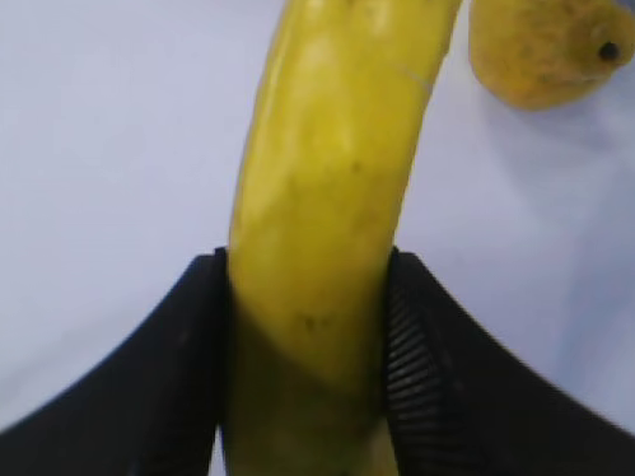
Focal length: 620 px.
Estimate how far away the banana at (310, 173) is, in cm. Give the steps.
Actual size ~ 2.9 cm
Endpoints: (244, 161), (403, 192)
Size in pixels = sqrt((403 - 244)**2 + (192 - 161)**2) = 162 px
Distance from the camera = focal length * actual size / size in pixels = 620 * 2.9 / 162 = 11.1 cm
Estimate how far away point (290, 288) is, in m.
0.105
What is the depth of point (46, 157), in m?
0.291
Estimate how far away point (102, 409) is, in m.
0.070
